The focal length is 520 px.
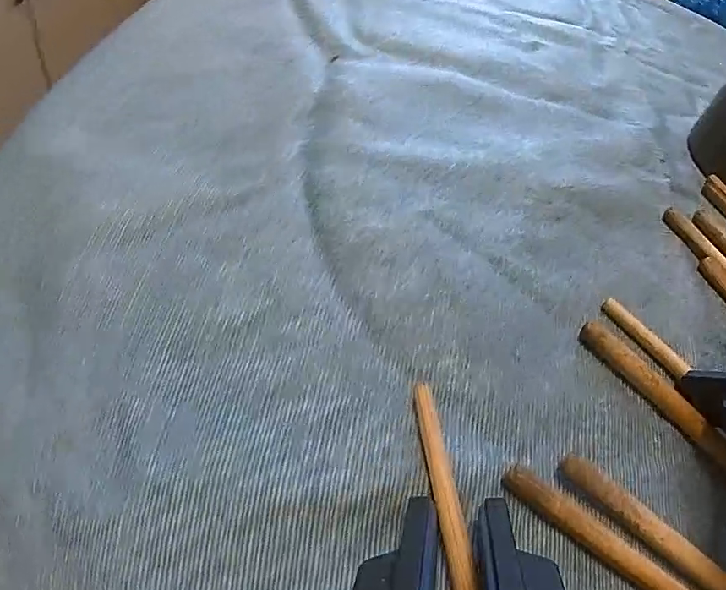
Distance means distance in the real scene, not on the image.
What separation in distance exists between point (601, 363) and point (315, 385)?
88 mm

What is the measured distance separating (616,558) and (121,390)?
0.14m

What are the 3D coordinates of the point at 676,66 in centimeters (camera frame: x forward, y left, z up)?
(30.3, -21.4, 17.8)

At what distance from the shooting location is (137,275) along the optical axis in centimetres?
15.5

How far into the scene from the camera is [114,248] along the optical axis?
161 mm

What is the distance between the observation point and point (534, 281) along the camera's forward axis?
0.17 meters

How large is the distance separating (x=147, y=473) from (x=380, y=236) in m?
0.10

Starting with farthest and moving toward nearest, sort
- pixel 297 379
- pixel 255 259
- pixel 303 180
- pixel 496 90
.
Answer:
pixel 496 90, pixel 303 180, pixel 255 259, pixel 297 379

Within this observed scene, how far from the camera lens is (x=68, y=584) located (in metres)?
0.10

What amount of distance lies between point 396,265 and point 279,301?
38mm

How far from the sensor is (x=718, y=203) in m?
0.21

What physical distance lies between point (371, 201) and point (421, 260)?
30mm

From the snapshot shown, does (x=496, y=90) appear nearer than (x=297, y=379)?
No

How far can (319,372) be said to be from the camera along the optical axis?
141mm

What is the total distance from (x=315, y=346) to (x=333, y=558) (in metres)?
0.06

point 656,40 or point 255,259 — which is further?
point 656,40

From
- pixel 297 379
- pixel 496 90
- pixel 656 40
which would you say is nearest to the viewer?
pixel 297 379

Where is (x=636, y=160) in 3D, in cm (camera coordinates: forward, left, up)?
(21.8, -12.6, 6.9)

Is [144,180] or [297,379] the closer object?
[297,379]

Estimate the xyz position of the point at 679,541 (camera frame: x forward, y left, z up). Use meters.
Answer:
(0.114, -0.088, -0.068)

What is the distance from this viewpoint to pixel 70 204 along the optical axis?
6.73 inches

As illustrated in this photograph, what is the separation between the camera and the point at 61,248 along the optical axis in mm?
159

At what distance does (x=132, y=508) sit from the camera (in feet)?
0.38
